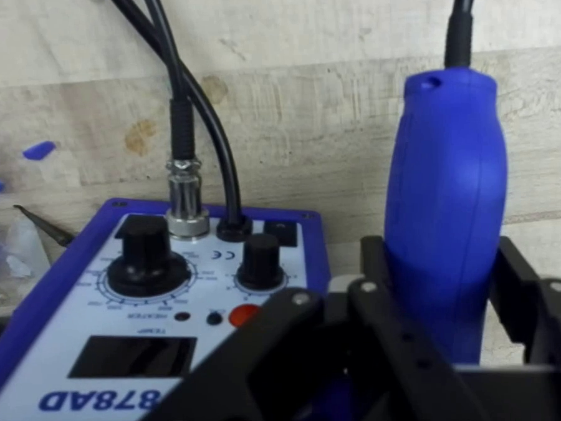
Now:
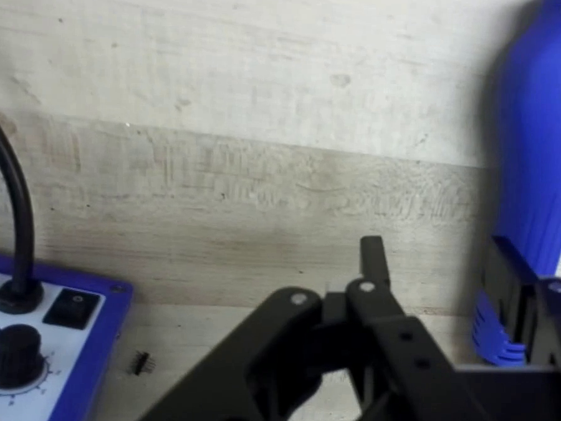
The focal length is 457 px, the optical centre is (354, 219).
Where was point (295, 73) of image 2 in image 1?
out of view
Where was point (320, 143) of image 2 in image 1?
[493, 45]
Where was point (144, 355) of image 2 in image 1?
hidden
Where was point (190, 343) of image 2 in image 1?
hidden
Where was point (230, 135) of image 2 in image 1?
[409, 55]
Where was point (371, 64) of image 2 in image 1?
out of view
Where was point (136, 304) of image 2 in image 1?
[336, 244]
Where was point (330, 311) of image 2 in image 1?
on the gripper
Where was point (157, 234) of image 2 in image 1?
[350, 171]
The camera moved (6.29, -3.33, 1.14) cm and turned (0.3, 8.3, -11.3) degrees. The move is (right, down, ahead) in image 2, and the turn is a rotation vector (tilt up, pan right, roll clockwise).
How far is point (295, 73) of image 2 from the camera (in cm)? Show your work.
Same point in image 1: out of view, so can't triangulate
Depth ≈ 19.2 cm
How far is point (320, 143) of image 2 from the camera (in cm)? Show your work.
Same point in image 1: (493, 45)
Lens distortion: small
With the camera's turn undone = (493, 45) rotated by (-0.3, -8.3, 11.3) degrees = (453, 77)
Disparity in x = 453 - 320 = 133 px
Pixels from centre = 453 - 354 = 99 px
Depth = (focal length · move right - pixels from centre · move ahead) / disparity = (457 · 6.29 - 99 · 1.14) / 133 = (2874.53 - 112.86) / 133 = 2761.67 / 133 = 20.8 cm
